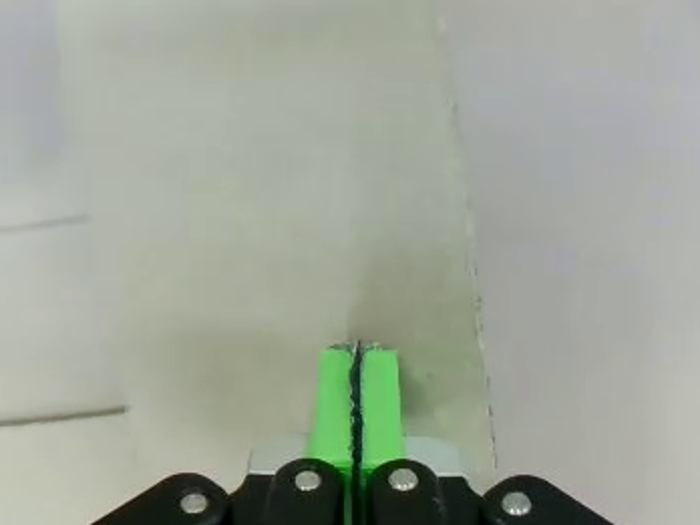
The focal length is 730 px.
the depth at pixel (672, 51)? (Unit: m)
Approximately 0.322 m.
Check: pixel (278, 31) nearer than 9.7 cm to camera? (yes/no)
No.
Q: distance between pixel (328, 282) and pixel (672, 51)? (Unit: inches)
approx 9.5 in
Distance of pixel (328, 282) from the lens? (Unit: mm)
That's 180 mm.
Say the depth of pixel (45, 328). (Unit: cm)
31.7 cm.
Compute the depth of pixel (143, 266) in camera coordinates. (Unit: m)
Close to 0.201 m.
